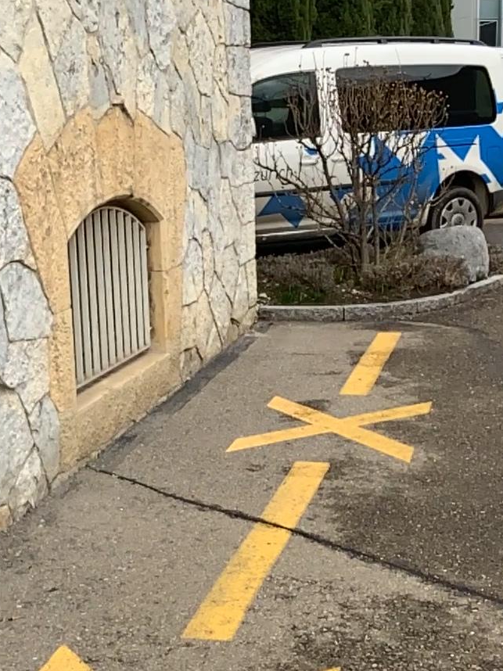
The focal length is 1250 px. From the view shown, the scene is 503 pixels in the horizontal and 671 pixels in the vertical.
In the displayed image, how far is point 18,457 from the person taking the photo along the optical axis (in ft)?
15.0

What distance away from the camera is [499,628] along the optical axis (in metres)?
3.57

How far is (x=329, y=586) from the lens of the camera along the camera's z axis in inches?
153

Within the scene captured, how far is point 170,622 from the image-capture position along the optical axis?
11.9 feet

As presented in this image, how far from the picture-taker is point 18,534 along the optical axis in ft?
14.6

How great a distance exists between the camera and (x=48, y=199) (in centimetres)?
474
